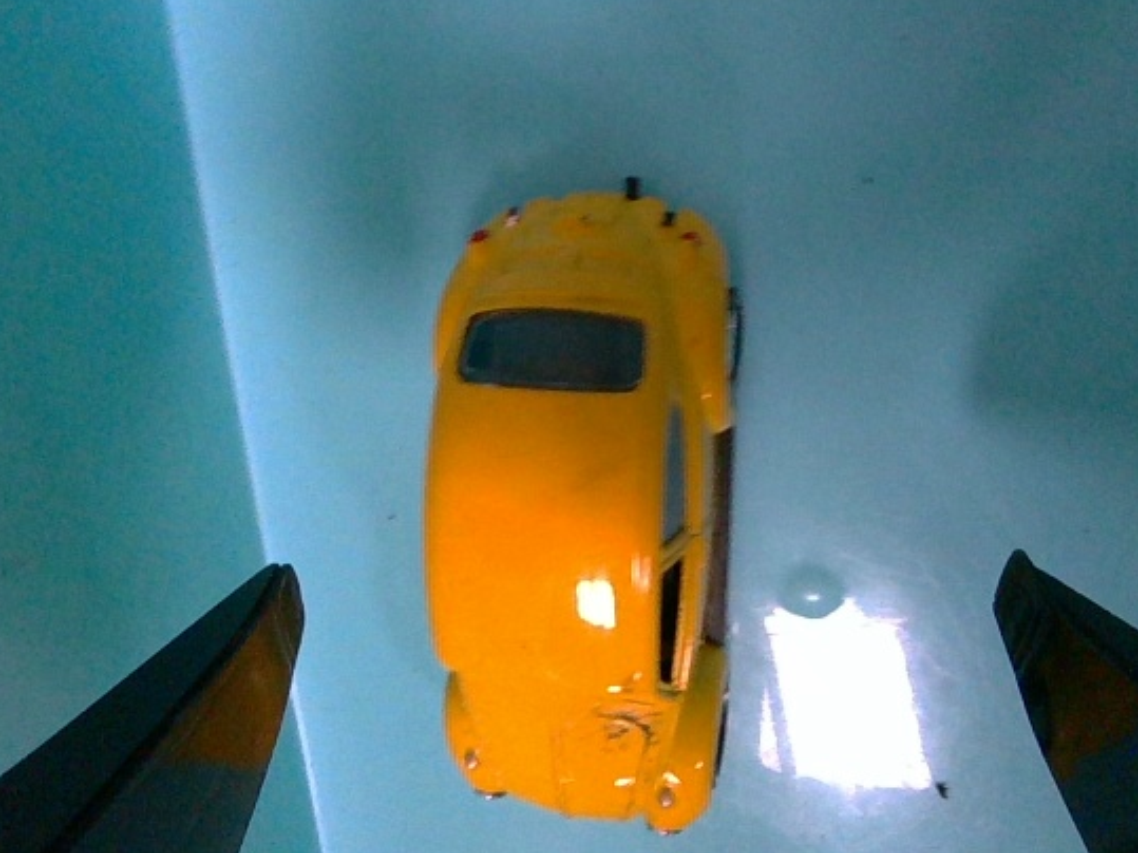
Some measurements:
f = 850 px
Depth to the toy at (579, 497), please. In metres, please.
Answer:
0.103 metres.
